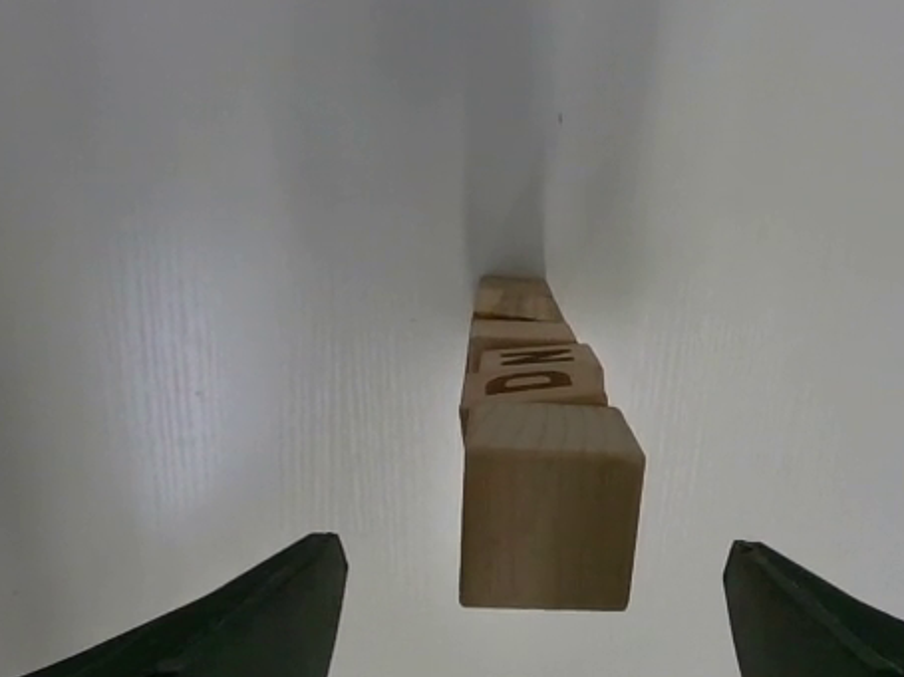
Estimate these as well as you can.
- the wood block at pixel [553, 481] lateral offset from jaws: right 0.2 in
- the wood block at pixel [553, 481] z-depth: 5.2 in
